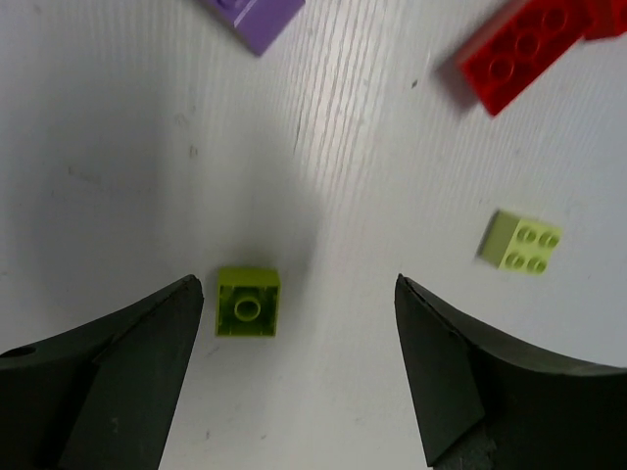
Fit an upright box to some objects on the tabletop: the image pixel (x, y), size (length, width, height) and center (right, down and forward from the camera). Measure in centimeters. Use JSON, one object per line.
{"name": "green toy block", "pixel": [247, 305], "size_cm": [3.3, 3.2, 2.3], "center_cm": [-3.6, 3.4, 20.8]}
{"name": "green toy block", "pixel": [512, 242], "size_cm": [3.3, 3.1, 2.3], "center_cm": [12.3, 0.4, 22.9]}

